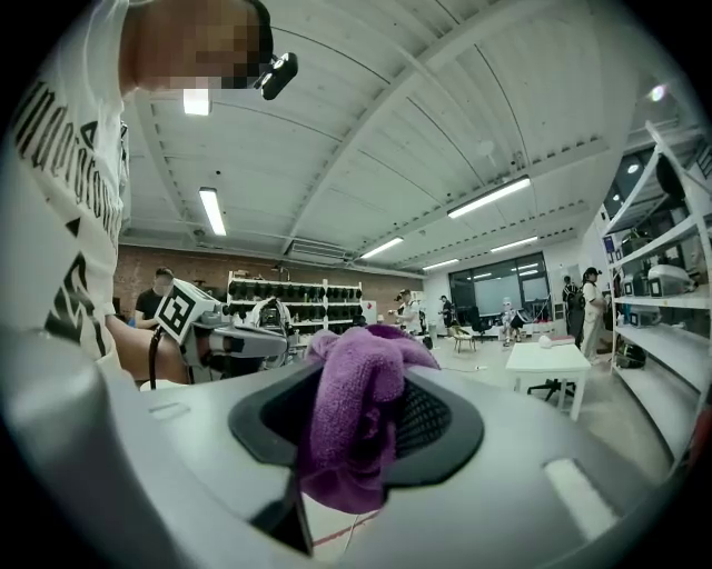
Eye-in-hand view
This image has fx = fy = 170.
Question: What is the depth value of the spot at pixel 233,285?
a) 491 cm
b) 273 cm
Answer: b

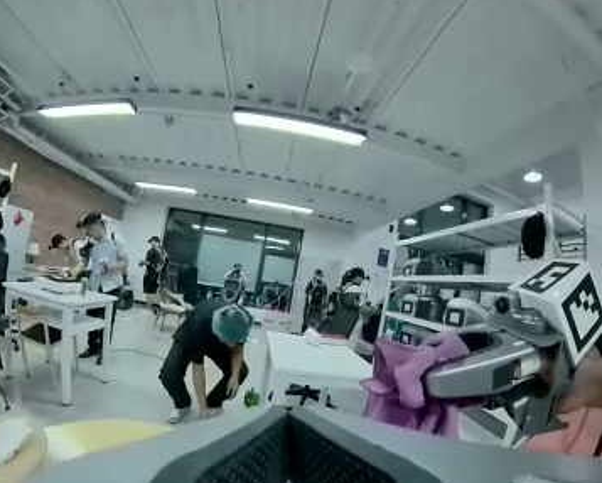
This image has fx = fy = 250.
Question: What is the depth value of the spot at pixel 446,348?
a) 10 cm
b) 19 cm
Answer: b

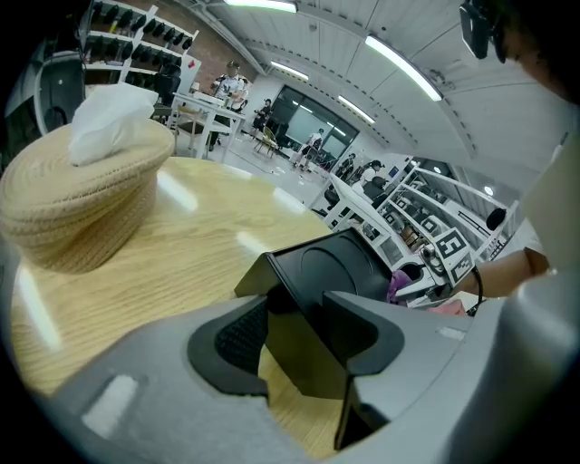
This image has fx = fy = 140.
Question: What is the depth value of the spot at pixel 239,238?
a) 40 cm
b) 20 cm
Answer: b

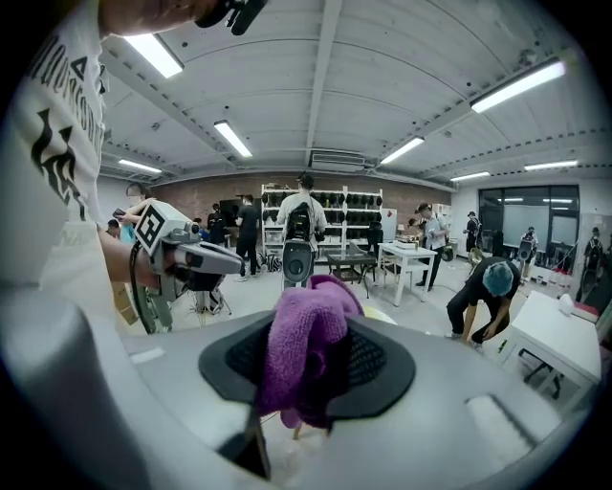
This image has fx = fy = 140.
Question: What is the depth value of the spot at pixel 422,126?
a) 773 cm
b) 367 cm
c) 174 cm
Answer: c

